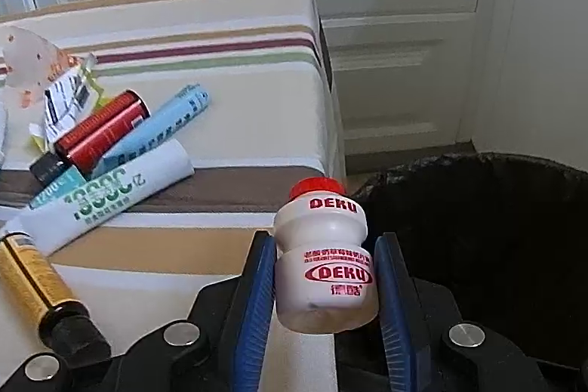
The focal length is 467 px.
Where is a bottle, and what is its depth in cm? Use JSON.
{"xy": [324, 262], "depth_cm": 10.5}
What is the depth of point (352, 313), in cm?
10.3
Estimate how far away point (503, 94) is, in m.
0.778
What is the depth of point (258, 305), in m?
0.090
